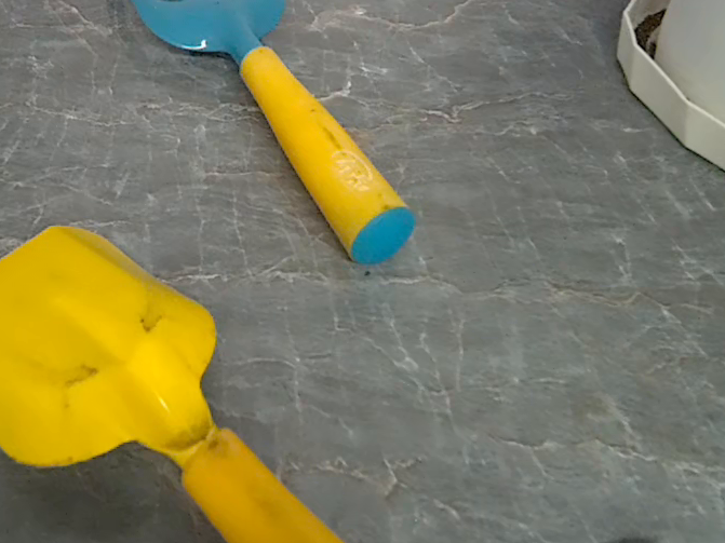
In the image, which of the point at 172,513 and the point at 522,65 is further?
the point at 522,65

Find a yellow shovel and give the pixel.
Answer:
[70, 344]

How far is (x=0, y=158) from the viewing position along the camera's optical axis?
10.25 inches

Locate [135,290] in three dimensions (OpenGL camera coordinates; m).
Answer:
(-0.068, -0.005, -0.209)

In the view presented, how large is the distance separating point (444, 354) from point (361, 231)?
0.148 ft

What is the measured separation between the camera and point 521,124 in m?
0.330

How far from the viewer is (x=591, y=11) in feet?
1.308

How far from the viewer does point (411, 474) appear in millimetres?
222

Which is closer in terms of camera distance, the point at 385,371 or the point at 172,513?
the point at 172,513

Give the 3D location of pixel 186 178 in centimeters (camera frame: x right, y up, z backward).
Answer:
(-6.9, 3.4, -27.2)

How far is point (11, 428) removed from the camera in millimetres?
183

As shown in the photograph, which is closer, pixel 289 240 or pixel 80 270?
pixel 80 270

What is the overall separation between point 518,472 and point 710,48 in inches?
7.51

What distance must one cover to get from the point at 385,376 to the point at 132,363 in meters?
0.083

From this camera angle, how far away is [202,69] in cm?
31.3

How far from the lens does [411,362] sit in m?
0.244

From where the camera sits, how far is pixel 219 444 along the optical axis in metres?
0.182

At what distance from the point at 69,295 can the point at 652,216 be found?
22.2cm
